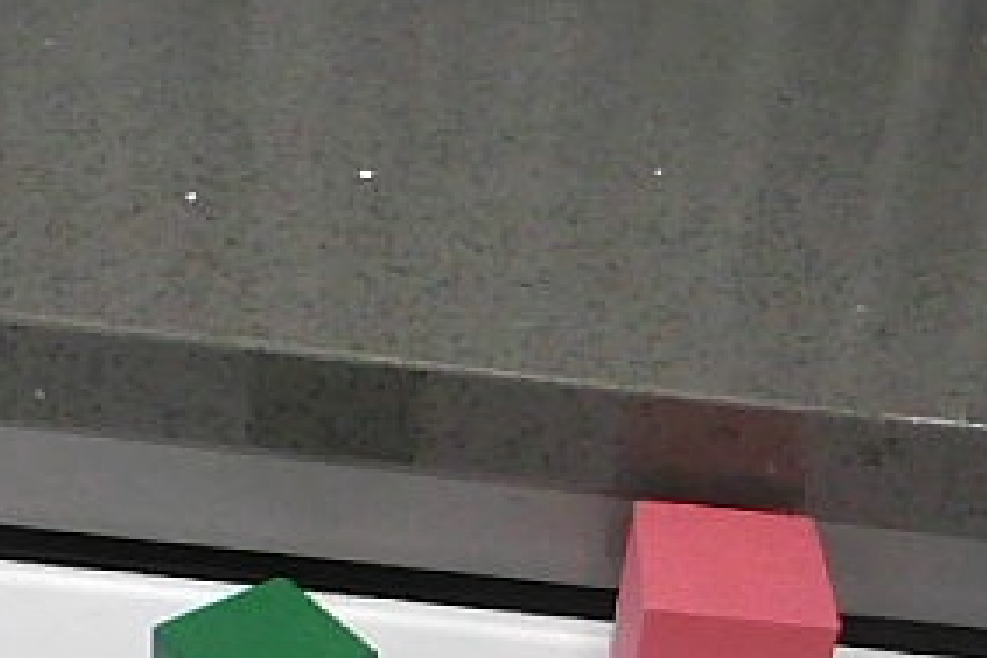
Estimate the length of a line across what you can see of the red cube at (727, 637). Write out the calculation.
Actual span ≈ 6.4 cm
Endpoints: (618, 627), (830, 648)
Span in pixels = √((830 - 618)² + (648 - 627)²) = 213 px
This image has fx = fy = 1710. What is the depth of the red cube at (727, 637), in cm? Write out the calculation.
Depth = focal length × actual span / span in pixels = 1710 × 6.4 / 213 = 51.4 cm
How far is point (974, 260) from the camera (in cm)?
66.3
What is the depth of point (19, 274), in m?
0.58
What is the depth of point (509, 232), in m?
0.65
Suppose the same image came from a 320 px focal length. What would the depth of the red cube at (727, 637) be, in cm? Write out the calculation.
Depth = focal length × actual span / span in pixels = 320 × 6.4 / 213 = 9.6 cm
